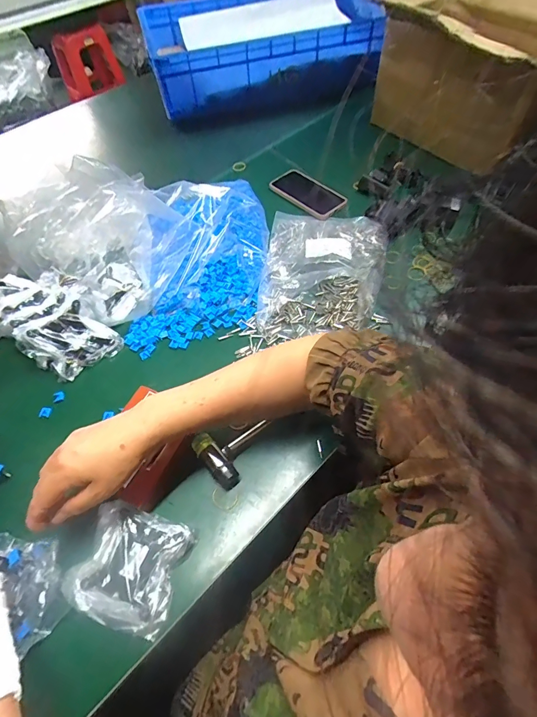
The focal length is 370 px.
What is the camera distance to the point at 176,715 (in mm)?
479

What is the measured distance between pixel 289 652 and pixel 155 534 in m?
0.210

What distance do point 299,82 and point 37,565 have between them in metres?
1.164

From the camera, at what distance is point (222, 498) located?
466 mm

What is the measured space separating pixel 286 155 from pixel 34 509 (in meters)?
1.206

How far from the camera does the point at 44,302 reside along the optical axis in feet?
1.900

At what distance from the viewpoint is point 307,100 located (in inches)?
41.34

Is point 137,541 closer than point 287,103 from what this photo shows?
Yes

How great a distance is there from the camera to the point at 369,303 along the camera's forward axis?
0.610 m

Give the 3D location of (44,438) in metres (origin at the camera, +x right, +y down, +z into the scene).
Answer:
(-0.316, 0.112, 0.523)

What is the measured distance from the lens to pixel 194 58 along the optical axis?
34.10 inches

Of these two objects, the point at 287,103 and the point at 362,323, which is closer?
the point at 362,323

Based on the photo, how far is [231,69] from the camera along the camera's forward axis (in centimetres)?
90.5

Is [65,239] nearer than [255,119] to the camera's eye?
Yes

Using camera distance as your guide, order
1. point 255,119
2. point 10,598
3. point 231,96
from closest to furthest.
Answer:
point 10,598 < point 231,96 < point 255,119

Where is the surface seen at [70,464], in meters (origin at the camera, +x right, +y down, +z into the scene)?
(-0.196, 0.105, 0.368)

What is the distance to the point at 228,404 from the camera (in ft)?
1.345

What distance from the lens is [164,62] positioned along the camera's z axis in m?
0.867

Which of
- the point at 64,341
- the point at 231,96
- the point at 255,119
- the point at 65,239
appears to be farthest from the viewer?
the point at 255,119

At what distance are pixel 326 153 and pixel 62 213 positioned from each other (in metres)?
0.826

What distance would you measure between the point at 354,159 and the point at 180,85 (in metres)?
0.546

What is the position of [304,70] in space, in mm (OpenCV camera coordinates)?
(91, -735, 951)

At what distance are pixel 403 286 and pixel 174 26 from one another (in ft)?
3.376
